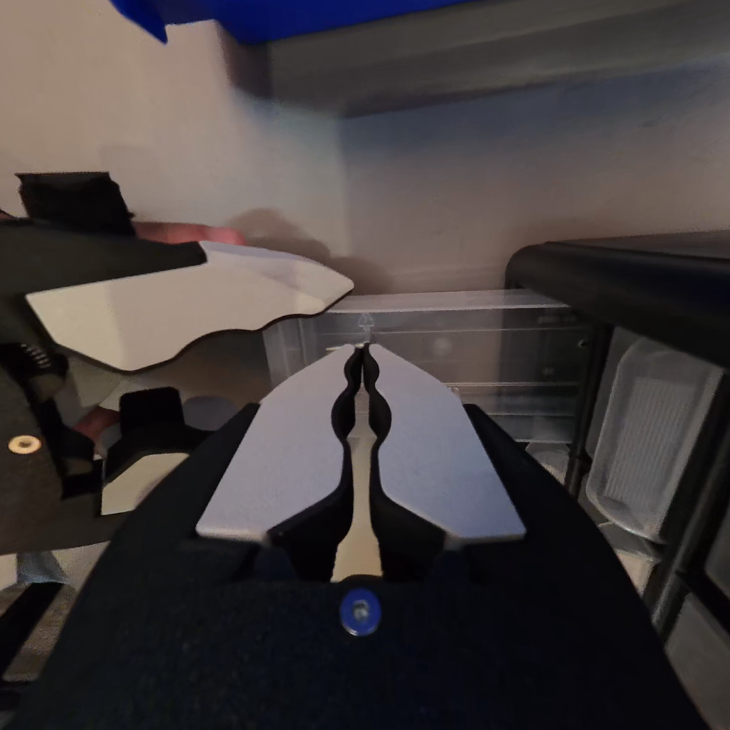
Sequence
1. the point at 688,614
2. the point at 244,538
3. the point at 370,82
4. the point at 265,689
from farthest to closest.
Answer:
the point at 370,82
the point at 688,614
the point at 244,538
the point at 265,689

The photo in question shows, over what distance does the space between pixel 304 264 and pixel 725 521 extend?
0.420 ft

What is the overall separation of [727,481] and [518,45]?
16.4cm

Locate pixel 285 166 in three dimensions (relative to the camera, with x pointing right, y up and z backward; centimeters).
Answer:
(-3.5, 8.8, -15.5)

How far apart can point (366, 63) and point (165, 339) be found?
5.28 inches

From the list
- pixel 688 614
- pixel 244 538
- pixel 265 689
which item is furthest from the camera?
pixel 688 614

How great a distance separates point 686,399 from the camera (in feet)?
0.25

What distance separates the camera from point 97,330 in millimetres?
89

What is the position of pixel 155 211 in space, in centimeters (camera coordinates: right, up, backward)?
(-9.9, 7.2, -16.4)

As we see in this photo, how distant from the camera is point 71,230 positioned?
80 mm

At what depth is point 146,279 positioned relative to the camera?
8.9cm

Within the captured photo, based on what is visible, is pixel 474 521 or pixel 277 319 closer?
pixel 474 521

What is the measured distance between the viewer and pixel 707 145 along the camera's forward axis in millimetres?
146

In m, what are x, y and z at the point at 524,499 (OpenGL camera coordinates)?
(0.032, -0.028, -0.069)

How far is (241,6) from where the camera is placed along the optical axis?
109mm

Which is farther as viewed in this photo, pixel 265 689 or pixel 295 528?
pixel 295 528

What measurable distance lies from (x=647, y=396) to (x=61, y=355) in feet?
0.50

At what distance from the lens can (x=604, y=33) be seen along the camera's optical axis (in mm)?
135

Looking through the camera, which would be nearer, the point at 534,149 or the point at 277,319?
the point at 277,319

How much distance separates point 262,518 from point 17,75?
211 mm

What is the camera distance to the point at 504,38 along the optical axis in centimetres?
13.7

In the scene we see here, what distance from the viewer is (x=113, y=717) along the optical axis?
3.8 cm
